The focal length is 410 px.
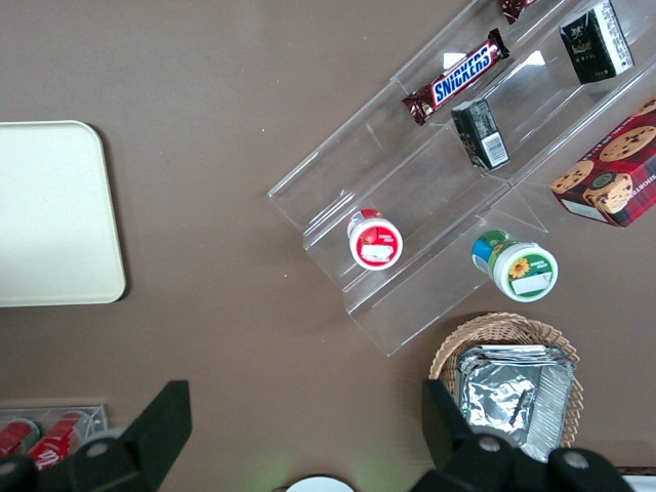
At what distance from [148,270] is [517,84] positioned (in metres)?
0.560

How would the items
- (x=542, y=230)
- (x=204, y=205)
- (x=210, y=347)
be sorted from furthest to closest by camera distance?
(x=210, y=347) > (x=204, y=205) > (x=542, y=230)

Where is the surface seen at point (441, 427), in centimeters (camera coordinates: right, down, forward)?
(3.0, 5.2, 11.6)

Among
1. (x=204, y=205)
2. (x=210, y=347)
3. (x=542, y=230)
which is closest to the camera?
(x=542, y=230)

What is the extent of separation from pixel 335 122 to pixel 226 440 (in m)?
0.524

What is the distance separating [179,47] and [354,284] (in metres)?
0.367

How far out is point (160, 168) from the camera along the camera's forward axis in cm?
54.4

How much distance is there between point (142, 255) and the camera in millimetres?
576

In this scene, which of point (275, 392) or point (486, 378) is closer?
point (486, 378)

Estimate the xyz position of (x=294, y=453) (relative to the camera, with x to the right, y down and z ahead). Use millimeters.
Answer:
(-65, 346, 671)

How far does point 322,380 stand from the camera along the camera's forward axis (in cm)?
63.8

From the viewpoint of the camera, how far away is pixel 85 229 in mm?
563

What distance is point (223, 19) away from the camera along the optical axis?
0.497 m

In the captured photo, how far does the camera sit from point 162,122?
0.528 metres

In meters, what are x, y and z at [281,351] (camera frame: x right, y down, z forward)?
(-0.081, 0.166, 0.622)

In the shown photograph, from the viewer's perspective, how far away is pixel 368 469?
27.01 inches

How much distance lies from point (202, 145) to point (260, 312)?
9.85 inches

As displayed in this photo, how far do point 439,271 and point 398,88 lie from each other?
0.240m

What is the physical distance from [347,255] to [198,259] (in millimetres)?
214

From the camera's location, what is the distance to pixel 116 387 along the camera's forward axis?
0.633m

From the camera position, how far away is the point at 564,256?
23.54 inches

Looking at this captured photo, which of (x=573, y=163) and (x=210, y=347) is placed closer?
(x=573, y=163)

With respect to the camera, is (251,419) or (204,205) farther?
(251,419)
